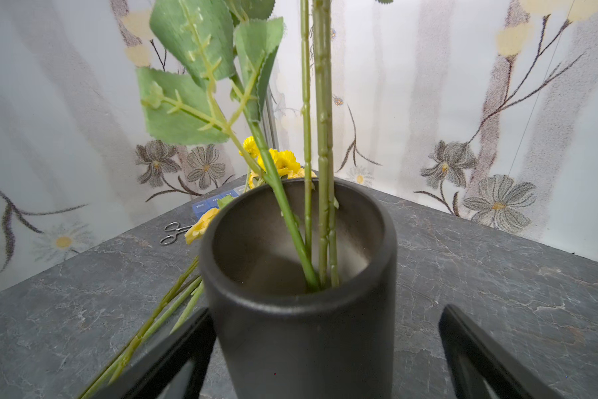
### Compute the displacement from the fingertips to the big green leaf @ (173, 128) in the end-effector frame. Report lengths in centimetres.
left: 7.2, up: 6.6, forward: 4.4

